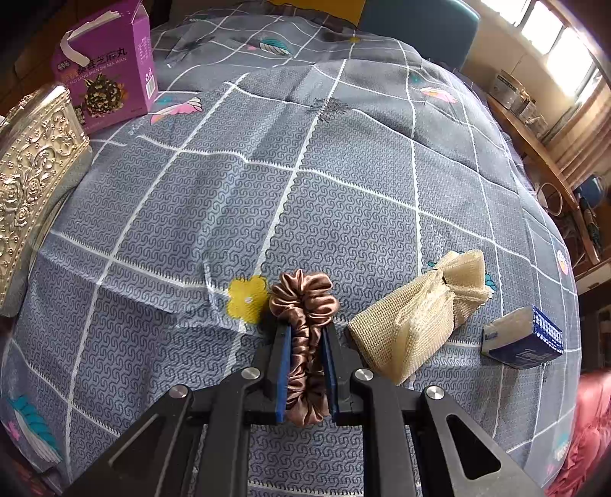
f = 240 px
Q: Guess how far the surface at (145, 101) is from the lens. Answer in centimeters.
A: The camera is 15.7 centimeters from the surface at (145, 101).
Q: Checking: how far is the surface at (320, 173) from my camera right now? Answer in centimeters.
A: 16.9 centimeters or so.
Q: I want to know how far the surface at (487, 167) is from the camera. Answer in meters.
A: Close to 0.225 meters.
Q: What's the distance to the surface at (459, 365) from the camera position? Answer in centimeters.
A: 12.7 centimeters or so.
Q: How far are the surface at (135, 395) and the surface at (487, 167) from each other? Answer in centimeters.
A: roughly 42.2 centimeters
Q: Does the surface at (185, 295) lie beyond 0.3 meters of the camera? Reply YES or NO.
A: NO
